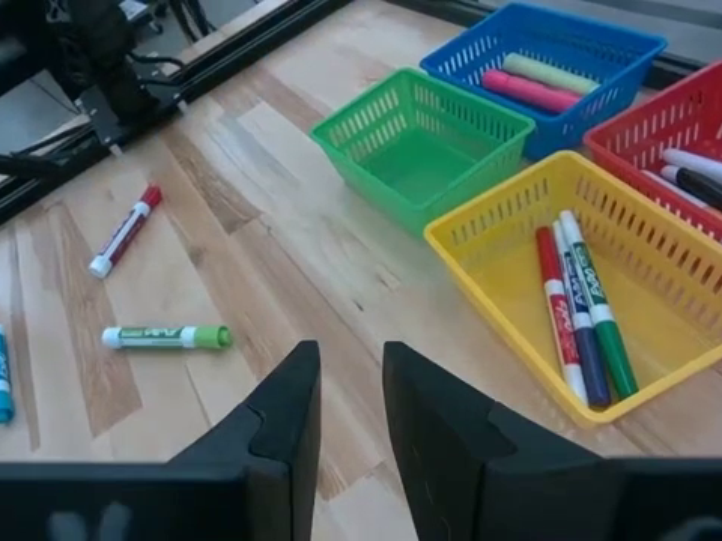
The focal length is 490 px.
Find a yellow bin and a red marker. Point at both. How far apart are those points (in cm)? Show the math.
Yellow bin: pixel (695, 301), depth ≈ 26.9 cm
Red marker: pixel (110, 254), depth ≈ 49.4 cm
Offset in the image plane ≈ 41.6 cm
Depth offset = 49.4 - 26.9 = 22.5 cm
Total distance = √(offset in the image plane² + depth offset²) = √(41.6² + 22.5²) = 47.3 cm
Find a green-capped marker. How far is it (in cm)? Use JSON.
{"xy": [193, 337], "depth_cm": 38.2}
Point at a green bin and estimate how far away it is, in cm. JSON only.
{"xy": [420, 143], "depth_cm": 45.3}
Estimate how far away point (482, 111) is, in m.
0.381
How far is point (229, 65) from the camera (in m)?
0.676
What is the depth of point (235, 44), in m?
0.703
